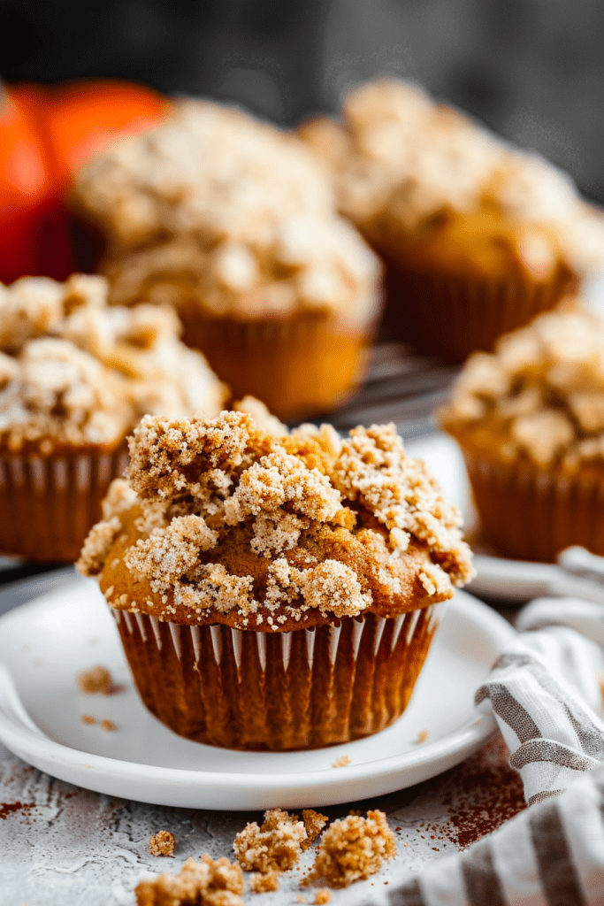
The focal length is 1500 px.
What is the longest measurement of the scattered crumb on counter at pixel (353, 849), in centimeters? Leave out the unit.
1.8
distance camera the muffin paper liner at pixel (278, 677)
In centimeters, please. Leave out the unit.
29.7
